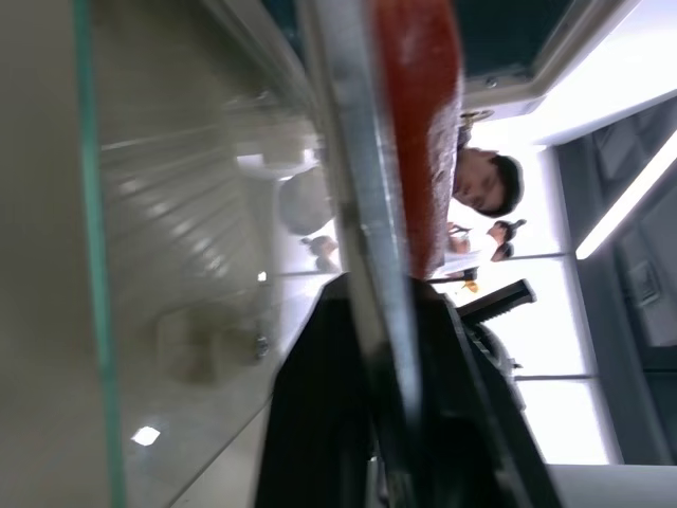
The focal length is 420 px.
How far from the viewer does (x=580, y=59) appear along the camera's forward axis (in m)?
0.291

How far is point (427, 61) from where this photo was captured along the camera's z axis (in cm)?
7.0

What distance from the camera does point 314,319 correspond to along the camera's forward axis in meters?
0.070

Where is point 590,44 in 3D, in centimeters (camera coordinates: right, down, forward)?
(17.2, -14.3, 28.0)

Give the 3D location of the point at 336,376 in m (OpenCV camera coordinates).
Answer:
(0.000, 0.018, 0.060)

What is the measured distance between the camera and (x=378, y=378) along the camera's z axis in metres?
0.062

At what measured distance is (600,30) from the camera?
0.268m

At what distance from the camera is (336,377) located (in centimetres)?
6.0

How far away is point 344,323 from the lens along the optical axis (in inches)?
2.65

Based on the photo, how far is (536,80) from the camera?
310mm

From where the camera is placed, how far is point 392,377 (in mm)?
60

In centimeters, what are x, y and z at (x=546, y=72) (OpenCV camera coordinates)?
(15.3, -13.5, 30.3)
